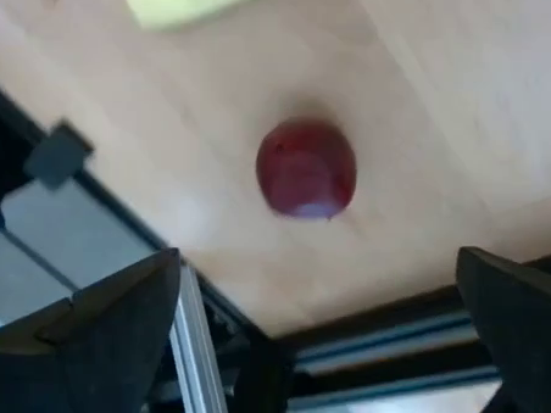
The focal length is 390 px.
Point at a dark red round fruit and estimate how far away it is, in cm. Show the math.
Location: (306, 162)
Edges: (257, 168), (355, 168)
Apparent span = 355 - 257 = 98 px
True span ≈ 4.2 cm
Depth = focal length × true span / apparent span = 390 × 4.2 / 98 = 16.7 cm
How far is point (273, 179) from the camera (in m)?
0.167
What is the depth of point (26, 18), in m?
0.191
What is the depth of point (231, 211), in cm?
23.4
